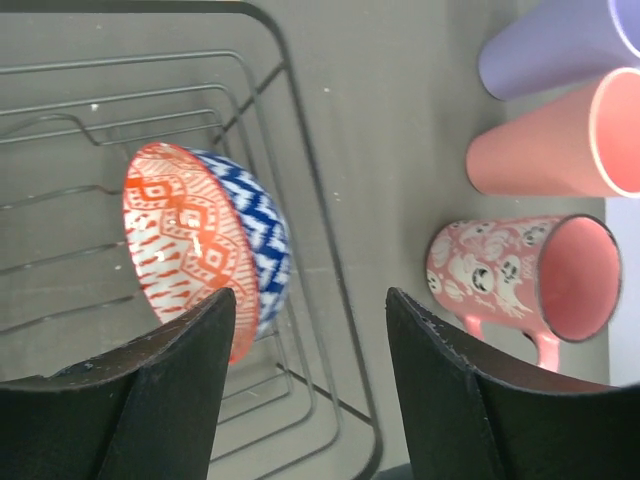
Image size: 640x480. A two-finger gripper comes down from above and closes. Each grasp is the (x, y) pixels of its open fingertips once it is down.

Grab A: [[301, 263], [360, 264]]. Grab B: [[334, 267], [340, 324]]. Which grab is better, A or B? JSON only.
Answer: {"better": "A", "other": "too_narrow"}

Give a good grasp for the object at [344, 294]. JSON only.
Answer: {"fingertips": [[318, 292], [356, 292]]}

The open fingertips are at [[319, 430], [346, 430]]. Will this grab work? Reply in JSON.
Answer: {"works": true}

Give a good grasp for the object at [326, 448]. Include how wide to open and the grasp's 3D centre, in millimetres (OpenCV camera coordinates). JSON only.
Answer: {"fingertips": [[317, 428], [347, 429]], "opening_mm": 27, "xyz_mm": [10, 149, 314]}

